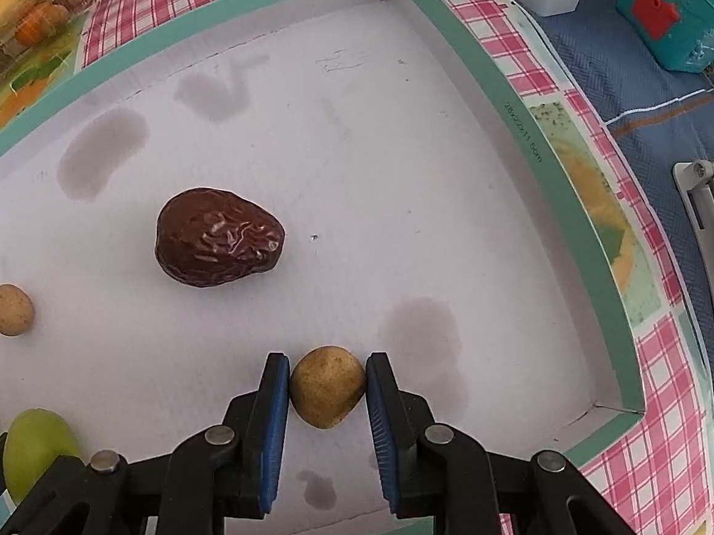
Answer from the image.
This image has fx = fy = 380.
### How wide does the small tan fruit at (x=330, y=376) measure (meters)?
Around 0.026 metres.

### What depth would a depth sensor at the camera report for the small tan fruit at (x=330, y=376) (meters)?
Around 0.113 metres.

### Tell me the distance between the green pear at (x=40, y=434) and the small tan fruit at (x=330, y=376). I need it in meters.
Around 0.120 metres.

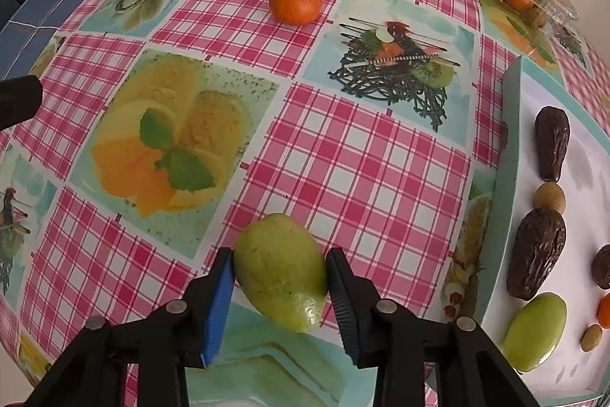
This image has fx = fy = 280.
### How wide does the green fruit at (x=280, y=268) measure (meters)?
Around 0.036 metres.

### What depth would a depth sensor at the camera report for the green fruit at (x=280, y=268) (meters)?
Around 0.102 metres.

